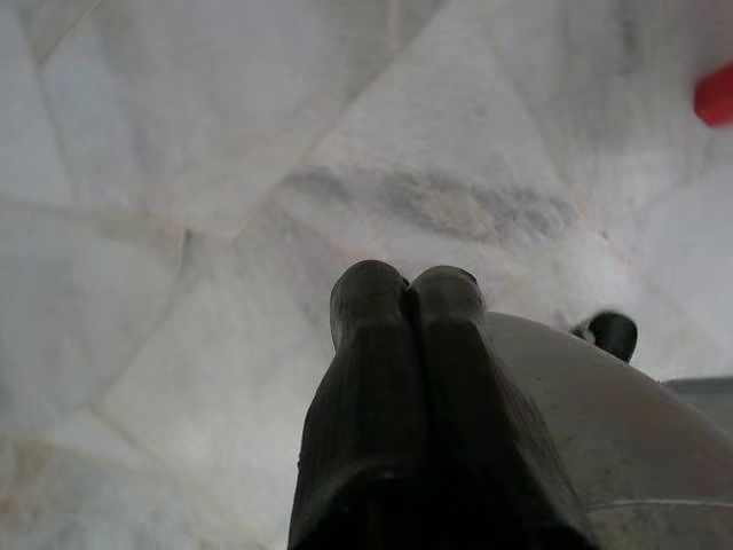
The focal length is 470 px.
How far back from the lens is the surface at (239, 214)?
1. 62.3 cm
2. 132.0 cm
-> 1. 62.3 cm
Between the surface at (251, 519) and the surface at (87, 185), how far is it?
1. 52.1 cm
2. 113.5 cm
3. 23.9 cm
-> 1. 52.1 cm
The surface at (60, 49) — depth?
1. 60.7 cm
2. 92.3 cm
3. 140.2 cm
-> 1. 60.7 cm
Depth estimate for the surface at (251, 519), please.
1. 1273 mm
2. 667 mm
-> 2. 667 mm
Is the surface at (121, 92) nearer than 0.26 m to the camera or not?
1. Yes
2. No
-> 2. No
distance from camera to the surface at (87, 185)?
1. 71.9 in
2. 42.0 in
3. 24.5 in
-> 3. 24.5 in
